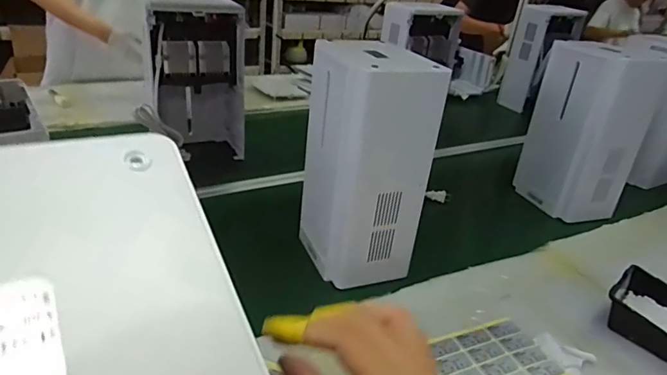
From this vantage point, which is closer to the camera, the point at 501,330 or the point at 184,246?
the point at 184,246

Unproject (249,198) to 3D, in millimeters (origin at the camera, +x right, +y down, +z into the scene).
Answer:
(-184, 23, 1015)

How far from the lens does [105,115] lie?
1598 mm

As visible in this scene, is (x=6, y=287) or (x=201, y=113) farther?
(x=201, y=113)

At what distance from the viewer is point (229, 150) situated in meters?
1.134

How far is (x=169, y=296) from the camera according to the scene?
174mm

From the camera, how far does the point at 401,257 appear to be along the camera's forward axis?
752 millimetres

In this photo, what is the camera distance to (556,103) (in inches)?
39.77

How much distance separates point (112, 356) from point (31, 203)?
74 millimetres

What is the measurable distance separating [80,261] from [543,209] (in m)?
1.039

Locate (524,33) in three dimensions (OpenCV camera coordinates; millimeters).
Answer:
(653, -528, 1593)

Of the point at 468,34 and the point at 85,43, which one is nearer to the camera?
the point at 85,43

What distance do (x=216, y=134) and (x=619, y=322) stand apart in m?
0.932

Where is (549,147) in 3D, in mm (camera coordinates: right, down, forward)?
(477, -89, 1031)

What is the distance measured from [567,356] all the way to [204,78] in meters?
0.847

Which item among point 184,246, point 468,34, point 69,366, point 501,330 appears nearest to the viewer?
point 69,366

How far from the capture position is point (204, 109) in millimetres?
1163

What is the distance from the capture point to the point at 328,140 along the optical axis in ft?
2.270

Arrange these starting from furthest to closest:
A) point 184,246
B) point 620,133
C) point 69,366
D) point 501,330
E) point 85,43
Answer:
point 85,43 > point 620,133 > point 501,330 > point 184,246 > point 69,366

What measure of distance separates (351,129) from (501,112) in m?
1.259

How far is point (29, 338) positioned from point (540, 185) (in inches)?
42.24

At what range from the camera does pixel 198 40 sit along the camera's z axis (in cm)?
97.8

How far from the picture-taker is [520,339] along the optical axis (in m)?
0.662
